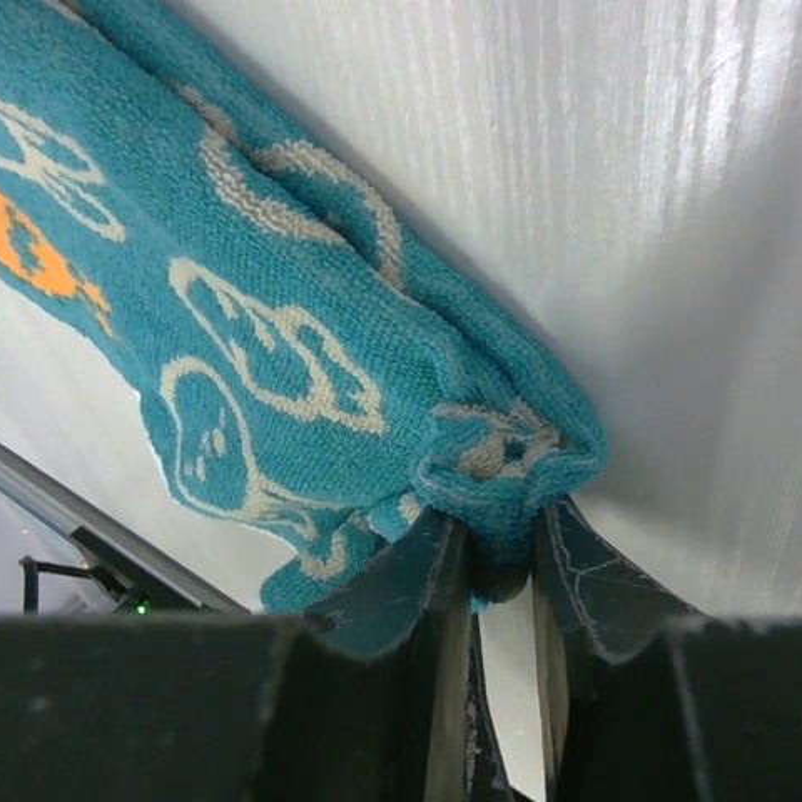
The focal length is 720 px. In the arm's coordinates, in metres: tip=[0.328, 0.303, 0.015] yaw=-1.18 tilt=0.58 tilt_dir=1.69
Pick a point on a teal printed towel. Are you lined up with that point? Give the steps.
Teal printed towel: at (358, 400)
Where the gripper would land: (526, 455)
Error right in the image ≈ -0.029 m
Error up in the image ≈ 0.016 m
Image right, in the arm's axes = (cos(yaw), sin(yaw)) = (cos(-1.18), sin(-1.18)) = (0.381, -0.925)
Image up, in the arm's axes = (-sin(yaw), cos(yaw)) = (0.925, 0.381)
Move = error right * image right + error up * image up = -0.029 * (0.381, -0.925) + 0.016 * (0.925, 0.381) = (0.004, 0.033) m
New position = tip + move = (0.328, 0.303) + (0.004, 0.033) = (0.332, 0.336) m
Length of the move = sqrt(0.004^2 + 0.033^2) = 0.033 m
Lined up (within 0.02 m)? 0.033 >= 0.02, so no
